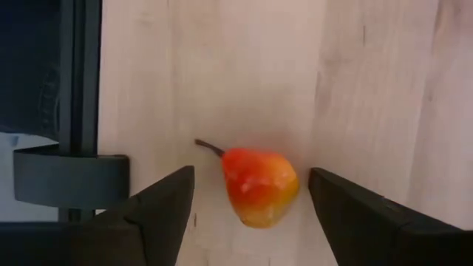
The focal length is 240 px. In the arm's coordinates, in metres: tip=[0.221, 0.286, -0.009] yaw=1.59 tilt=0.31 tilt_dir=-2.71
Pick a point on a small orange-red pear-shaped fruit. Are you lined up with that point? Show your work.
Small orange-red pear-shaped fruit: at (261, 181)
Where the gripper would land: (257, 175)
Offset right in the image ≈ 0.002 m
Offset up in the image ≈ 0.004 m
Image right, in the arm's axes = (cos(yaw), sin(yaw)) = (cos(1.59), sin(1.59)) = (-0.019, 1.000)
Image up, in the arm's axes = (-sin(yaw), cos(yaw)) = (-1.000, -0.019)
Move = offset right × image right + offset up × image up = 0.002 × (-0.019, 1.000) + 0.004 × (-1.000, -0.019) = (-0.004, 0.002) m
Target = tip + move = (0.221, 0.286) + (-0.004, 0.002) = (0.217, 0.288) m
Distance to move = √((-0.004)² + 0.002²) = 0.004 m
Lined up (within 0.02 m)? 0.004 < 0.02, so yes
